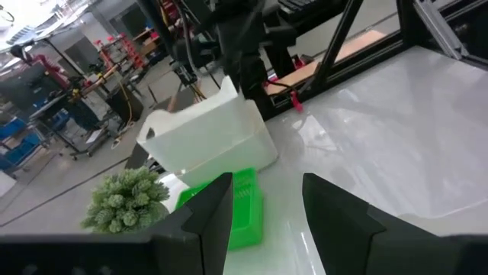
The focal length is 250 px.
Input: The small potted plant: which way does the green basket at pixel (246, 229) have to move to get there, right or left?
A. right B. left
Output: B. left
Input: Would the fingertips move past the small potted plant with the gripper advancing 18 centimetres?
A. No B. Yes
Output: A. No
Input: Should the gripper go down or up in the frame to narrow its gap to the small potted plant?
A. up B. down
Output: B. down
